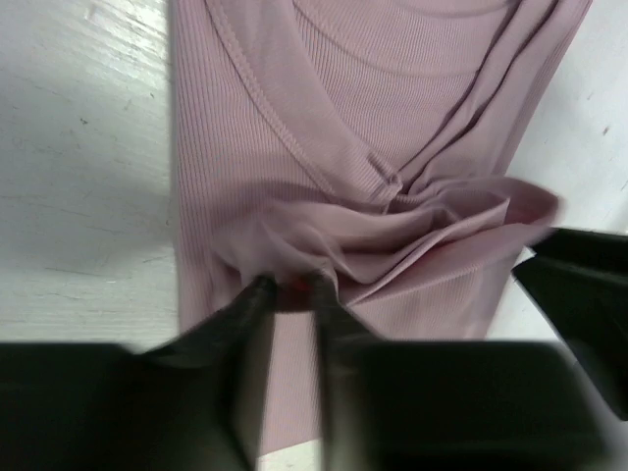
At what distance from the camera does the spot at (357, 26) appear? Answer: about 152 mm
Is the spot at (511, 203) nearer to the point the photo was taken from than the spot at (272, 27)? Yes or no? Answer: no
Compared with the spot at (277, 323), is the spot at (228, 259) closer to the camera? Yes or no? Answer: yes
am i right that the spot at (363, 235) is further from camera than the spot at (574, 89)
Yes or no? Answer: no
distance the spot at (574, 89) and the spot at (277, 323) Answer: about 245 mm
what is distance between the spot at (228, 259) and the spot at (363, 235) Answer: about 64 mm
